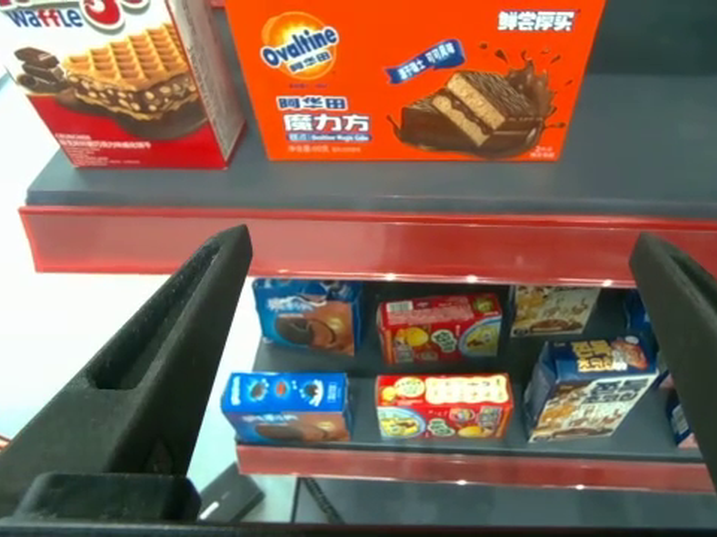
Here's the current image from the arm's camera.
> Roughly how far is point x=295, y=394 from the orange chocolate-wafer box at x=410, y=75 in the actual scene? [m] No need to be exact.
0.37
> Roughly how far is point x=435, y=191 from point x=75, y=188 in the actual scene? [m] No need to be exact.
0.20
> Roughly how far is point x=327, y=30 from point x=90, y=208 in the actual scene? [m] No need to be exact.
0.17
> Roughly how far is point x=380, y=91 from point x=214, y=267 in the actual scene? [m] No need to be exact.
0.17
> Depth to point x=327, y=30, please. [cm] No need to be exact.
23
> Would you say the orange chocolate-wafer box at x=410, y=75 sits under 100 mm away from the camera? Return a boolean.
false
